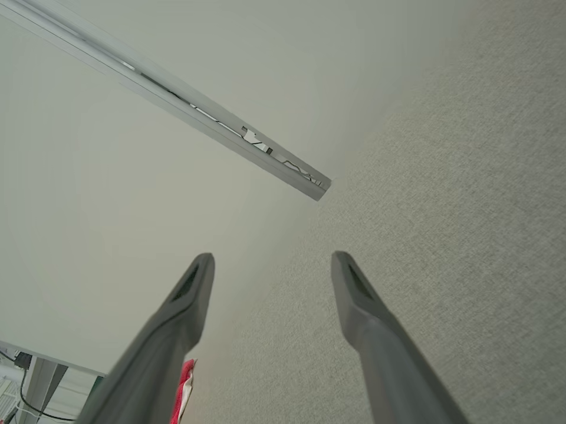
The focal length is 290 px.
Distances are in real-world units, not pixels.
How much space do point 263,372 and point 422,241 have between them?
22.6 cm

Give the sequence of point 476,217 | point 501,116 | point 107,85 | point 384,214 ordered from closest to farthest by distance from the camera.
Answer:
1. point 476,217
2. point 501,116
3. point 384,214
4. point 107,85

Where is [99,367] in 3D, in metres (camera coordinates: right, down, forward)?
(-0.677, 0.571, 0.984)

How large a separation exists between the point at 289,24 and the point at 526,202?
587 millimetres

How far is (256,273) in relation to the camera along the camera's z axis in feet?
2.810

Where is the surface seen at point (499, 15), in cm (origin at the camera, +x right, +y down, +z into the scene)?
(22.4, -20.3, 31.3)

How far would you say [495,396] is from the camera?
0.462 feet

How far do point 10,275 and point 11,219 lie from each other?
204mm

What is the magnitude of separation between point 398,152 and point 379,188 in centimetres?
4.7

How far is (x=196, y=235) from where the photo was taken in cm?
79.5

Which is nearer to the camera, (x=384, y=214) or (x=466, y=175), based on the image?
(x=466, y=175)

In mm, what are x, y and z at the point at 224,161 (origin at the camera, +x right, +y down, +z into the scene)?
(-145, -125, 718)

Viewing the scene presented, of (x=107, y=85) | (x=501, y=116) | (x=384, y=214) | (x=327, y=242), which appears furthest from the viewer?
(x=107, y=85)

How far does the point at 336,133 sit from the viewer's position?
70.9 centimetres

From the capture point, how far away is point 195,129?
0.684 meters

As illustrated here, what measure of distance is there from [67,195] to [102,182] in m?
0.105

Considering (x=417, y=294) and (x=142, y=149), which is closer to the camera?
(x=417, y=294)

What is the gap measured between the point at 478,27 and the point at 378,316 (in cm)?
39.5

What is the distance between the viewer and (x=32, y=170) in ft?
2.258

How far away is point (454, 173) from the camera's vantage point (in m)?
0.242

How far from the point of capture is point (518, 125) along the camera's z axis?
21.5cm

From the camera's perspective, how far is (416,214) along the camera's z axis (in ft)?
0.828

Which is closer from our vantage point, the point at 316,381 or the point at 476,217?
the point at 476,217
